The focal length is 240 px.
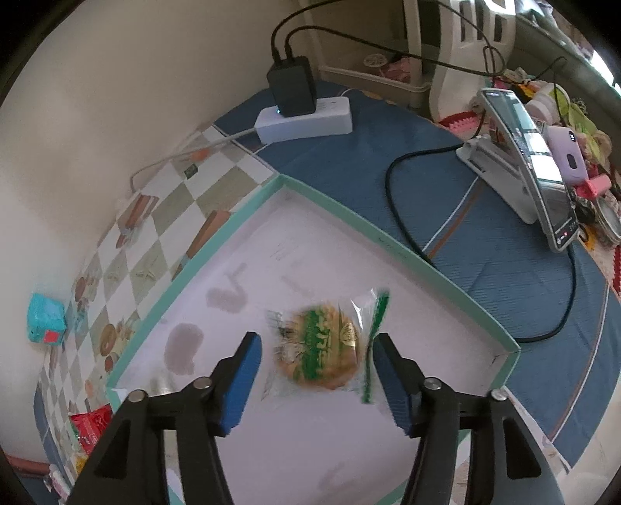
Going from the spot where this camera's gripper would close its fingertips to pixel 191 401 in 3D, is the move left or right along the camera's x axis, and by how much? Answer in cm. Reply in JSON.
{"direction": "left", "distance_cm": 4.2}

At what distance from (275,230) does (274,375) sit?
0.403 ft

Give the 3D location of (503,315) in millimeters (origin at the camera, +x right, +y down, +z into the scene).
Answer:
(147, 32, 142)

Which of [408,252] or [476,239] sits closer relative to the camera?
[408,252]

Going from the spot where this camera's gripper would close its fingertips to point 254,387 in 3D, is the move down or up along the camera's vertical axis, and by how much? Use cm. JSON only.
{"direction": "down", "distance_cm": 4.9}

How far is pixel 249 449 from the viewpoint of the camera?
14.4 centimetres

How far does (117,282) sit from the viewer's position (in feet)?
0.813

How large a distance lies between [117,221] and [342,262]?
37.6 centimetres

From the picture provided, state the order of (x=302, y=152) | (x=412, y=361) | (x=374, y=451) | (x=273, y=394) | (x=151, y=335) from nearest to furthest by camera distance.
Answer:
(x=412, y=361) < (x=374, y=451) < (x=273, y=394) < (x=151, y=335) < (x=302, y=152)

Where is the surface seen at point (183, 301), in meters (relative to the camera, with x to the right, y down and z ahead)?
(-0.122, 0.026, 0.197)

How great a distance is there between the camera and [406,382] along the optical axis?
7.5 cm

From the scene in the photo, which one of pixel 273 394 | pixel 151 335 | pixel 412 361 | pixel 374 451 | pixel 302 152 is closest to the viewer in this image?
pixel 412 361

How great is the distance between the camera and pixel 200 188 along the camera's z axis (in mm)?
262

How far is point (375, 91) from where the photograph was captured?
297 mm

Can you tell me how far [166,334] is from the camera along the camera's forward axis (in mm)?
195

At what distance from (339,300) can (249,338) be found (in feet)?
0.277

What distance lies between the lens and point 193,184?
0.886 feet

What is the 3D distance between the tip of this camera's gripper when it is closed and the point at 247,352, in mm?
45

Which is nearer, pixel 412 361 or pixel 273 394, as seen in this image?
pixel 412 361

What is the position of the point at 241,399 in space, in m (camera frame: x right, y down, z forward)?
(-0.028, 0.048, 0.080)

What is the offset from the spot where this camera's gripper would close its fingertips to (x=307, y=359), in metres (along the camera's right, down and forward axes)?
(-0.005, 0.014, 0.006)

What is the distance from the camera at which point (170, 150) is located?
318 mm

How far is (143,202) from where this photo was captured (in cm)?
28.7

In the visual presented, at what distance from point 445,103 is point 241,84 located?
0.336 m

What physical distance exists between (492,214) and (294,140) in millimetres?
234

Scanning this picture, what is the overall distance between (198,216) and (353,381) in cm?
23.0

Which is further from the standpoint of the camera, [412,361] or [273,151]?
[273,151]
